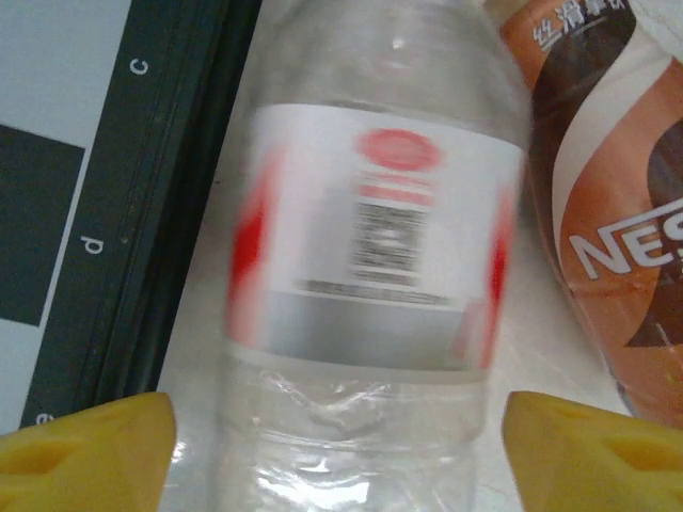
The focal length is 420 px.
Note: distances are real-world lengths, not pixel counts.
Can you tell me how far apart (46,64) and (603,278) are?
0.138 meters

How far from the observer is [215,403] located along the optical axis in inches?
5.31

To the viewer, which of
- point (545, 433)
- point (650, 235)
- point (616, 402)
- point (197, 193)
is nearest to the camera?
point (545, 433)

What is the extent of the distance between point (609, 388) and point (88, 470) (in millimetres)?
164

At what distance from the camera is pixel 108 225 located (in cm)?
8.9

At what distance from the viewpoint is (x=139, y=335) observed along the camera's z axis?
10.4 cm

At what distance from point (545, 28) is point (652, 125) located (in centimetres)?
3.5

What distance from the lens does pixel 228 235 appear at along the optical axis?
5.20 inches

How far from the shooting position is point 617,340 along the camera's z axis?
0.361ft

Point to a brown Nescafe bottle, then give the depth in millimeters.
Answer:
[608,203], 101 millimeters

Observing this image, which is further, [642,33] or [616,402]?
[616,402]

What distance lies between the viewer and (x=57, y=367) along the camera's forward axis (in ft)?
0.293

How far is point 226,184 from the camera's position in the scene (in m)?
0.131

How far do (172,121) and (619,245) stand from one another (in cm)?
10.9

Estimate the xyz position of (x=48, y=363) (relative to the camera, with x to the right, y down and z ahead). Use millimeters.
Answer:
(-62, 23, 89)

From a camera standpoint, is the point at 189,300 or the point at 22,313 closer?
the point at 22,313

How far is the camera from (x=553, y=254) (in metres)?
0.123

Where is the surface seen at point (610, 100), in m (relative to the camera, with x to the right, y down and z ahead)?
(0.066, -0.038, 0.099)
